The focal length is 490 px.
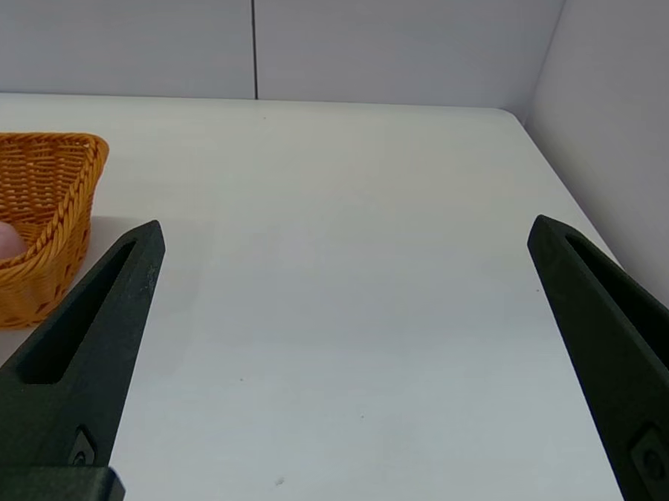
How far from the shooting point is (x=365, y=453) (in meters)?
0.33

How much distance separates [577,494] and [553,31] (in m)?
0.61

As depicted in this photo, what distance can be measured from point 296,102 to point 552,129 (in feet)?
1.20

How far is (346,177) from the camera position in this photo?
591 millimetres

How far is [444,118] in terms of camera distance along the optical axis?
2.478 feet

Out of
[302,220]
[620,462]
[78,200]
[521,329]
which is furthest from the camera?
[302,220]

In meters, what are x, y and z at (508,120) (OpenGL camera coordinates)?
(0.265, 0.200, -0.777)

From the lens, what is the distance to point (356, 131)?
2.225ft

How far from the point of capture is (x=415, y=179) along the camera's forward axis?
1.981ft

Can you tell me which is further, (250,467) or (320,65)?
(320,65)

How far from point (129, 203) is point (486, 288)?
1.240 feet

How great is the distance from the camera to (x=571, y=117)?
657 mm

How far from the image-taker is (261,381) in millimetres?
357

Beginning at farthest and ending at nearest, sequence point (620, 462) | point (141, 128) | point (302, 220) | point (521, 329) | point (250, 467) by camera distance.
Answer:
point (141, 128) → point (302, 220) → point (521, 329) → point (250, 467) → point (620, 462)

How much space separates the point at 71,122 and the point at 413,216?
19.12 inches

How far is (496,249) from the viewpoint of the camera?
515 millimetres

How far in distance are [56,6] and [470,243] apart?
625 millimetres

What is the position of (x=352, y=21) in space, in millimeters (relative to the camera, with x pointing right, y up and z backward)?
(25, 311, -660)

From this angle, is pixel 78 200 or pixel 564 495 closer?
pixel 564 495

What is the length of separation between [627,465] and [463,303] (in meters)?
0.36

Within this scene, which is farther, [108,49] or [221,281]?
[108,49]

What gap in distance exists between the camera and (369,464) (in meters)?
0.32

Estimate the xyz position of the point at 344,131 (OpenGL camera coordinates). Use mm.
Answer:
(12, 163, -675)
